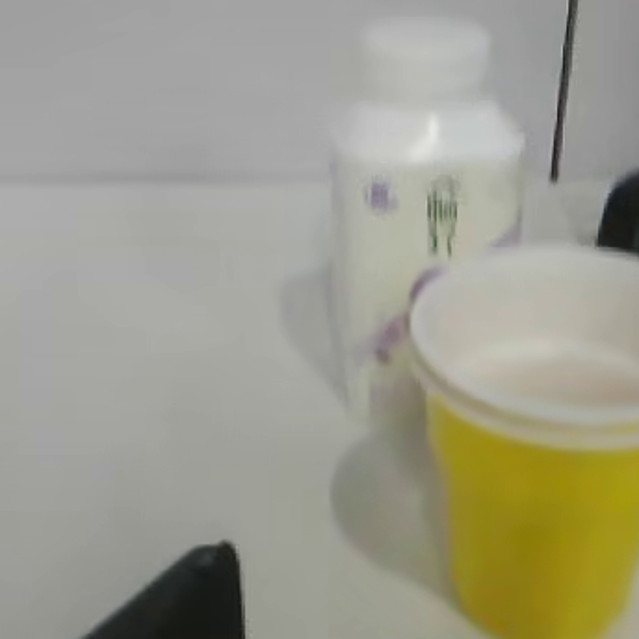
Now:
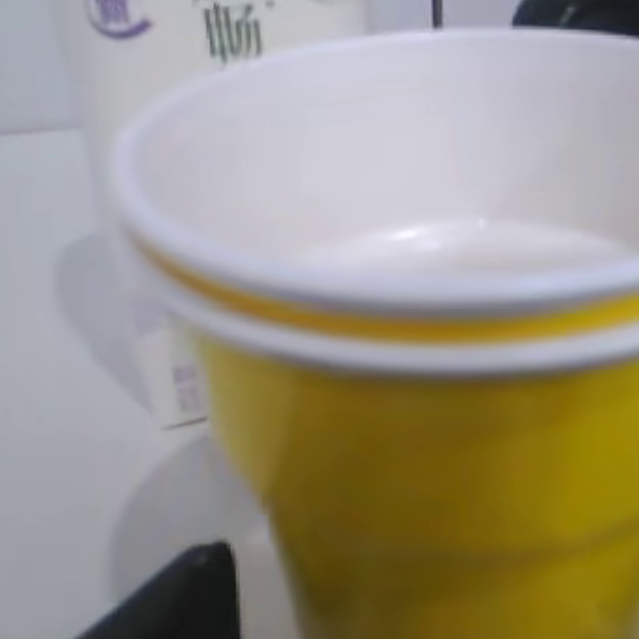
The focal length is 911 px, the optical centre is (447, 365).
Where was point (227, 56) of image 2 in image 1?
[437, 227]
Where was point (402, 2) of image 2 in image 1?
[535, 112]
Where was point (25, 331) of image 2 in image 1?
[268, 347]
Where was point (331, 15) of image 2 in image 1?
[498, 203]
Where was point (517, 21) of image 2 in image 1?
[611, 194]
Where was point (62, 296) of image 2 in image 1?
[288, 324]
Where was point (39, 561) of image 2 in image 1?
[294, 496]
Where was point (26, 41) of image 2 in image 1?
[260, 121]
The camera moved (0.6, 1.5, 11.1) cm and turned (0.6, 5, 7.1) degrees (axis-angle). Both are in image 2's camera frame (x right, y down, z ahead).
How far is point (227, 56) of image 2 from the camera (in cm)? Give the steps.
In image 1: (437, 227)
Lens distortion: small
With the camera's turn undone = (437, 227) rotated by (-0.6, -5, -7.1) degrees = (341, 243)
Disparity in y = 243 - 56 = 187 px
Pixels from centre = 243 - 365 = -122 px
Depth = (focal length * move down - pixels from centre * move ahead) / disparity = (911 * 1.5 - (-122) * 11.1) / 187 = (1366.5 - (-1354.2)) / 187 = 2720.7 / 187 = 14.5 cm
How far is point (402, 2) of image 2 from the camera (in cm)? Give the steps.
In image 1: (535, 112)
Lens distortion: small
With the camera's turn undone = (535, 112) rotated by (-0.6, -5, -7.1) degrees = (424, 119)
Disparity in y = 119 - 2 = 117 px
Pixels from centre = 119 - 365 = -246 px
Depth = (focal length * move down - pixels from centre * move ahead) / disparity = (911 * 1.5 - (-246) * 11.1) / 117 = (1366.5 - (-2730.6)) / 117 = 4097.1 / 117 = 35.0 cm
